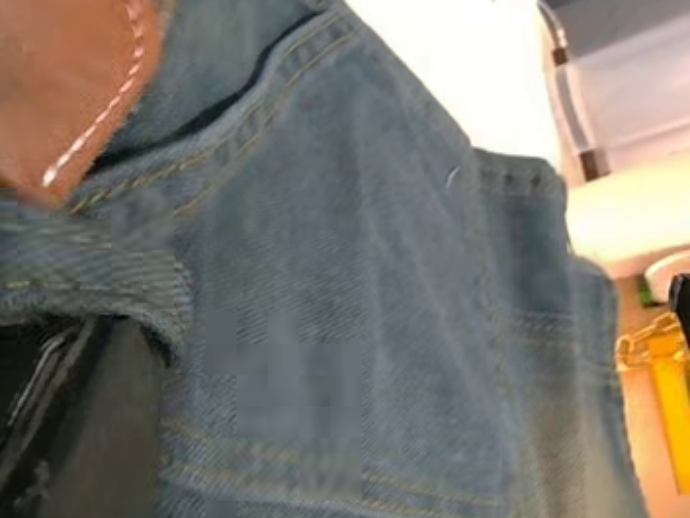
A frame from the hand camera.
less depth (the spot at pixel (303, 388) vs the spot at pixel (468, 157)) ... The spot at pixel (303, 388)
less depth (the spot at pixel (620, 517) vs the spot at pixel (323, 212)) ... The spot at pixel (323, 212)
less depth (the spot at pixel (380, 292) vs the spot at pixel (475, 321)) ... The spot at pixel (380, 292)
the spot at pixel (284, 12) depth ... 20.6cm
